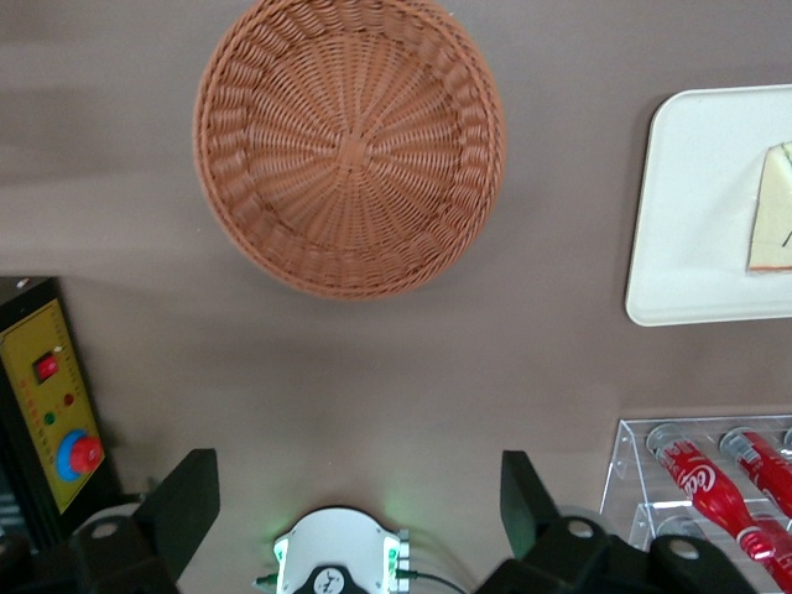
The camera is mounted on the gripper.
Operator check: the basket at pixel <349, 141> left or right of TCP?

Looks like left.

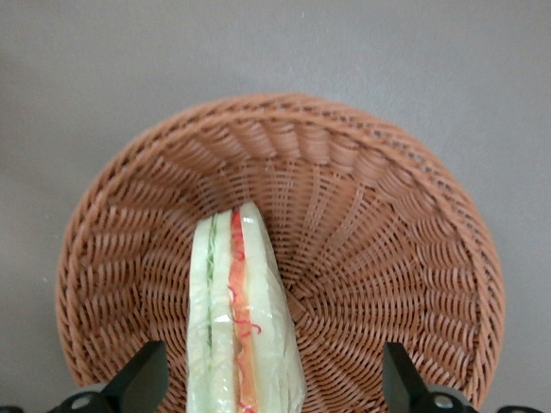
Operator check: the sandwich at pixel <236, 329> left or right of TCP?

Looks like left.

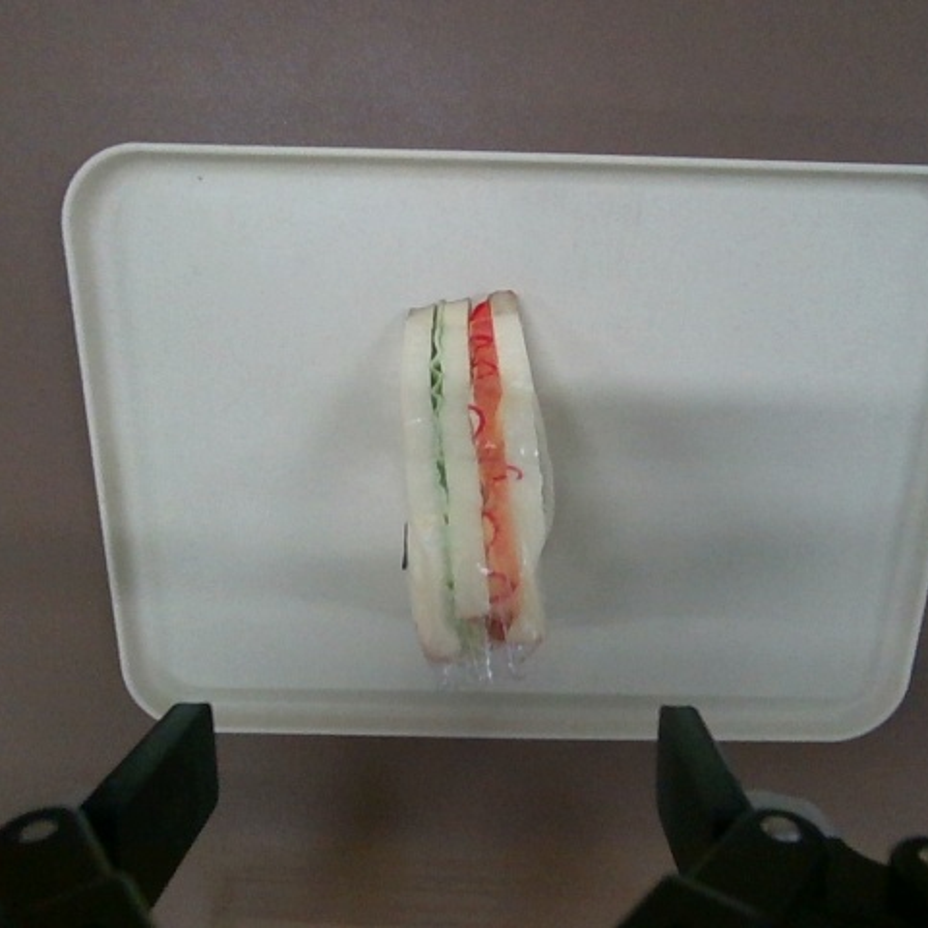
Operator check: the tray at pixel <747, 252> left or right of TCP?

Looks like right.

